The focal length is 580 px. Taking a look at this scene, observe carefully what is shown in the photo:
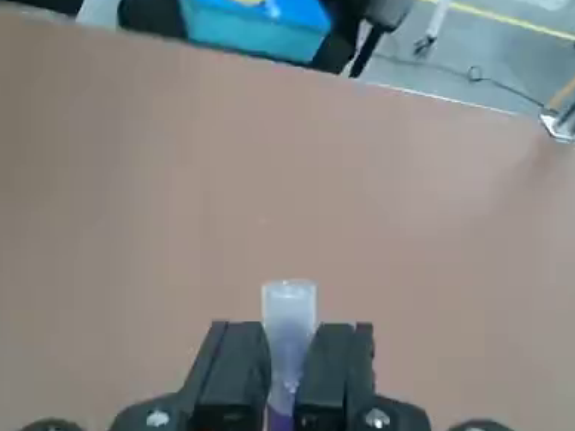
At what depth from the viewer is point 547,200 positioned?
2.610ft

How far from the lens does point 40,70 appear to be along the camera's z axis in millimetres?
628

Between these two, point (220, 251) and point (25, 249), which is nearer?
point (25, 249)

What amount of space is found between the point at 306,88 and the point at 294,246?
275mm

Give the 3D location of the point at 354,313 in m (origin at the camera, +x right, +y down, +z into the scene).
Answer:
(0.066, 0.094, 0.561)

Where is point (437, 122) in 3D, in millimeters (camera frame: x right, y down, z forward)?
(222, -138, 828)

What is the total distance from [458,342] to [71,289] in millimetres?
368

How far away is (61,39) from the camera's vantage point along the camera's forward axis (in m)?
0.670

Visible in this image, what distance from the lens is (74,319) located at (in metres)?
0.469

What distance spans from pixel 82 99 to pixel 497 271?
505mm

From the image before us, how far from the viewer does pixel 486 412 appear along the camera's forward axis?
0.538 metres

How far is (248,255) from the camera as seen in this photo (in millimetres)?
563

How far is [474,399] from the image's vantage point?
544 millimetres

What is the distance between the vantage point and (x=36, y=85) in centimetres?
61.1

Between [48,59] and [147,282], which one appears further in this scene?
[48,59]

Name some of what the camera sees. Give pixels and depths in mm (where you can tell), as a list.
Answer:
- purple marker (288, 325)
- blue box (252, 0): 1250 mm

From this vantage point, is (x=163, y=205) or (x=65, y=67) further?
(x=65, y=67)

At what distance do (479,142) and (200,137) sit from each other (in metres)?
0.424
